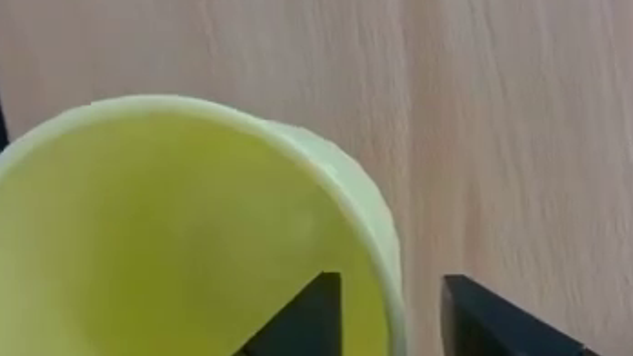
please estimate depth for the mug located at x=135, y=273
Approx. 14.7 centimetres
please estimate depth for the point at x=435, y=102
Approx. 18.6 centimetres
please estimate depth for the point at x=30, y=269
Approx. 12.7 centimetres
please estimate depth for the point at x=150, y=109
Approx. 11.2 centimetres
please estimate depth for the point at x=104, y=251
Approx. 14.0 centimetres
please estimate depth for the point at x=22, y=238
Approx. 12.3 centimetres
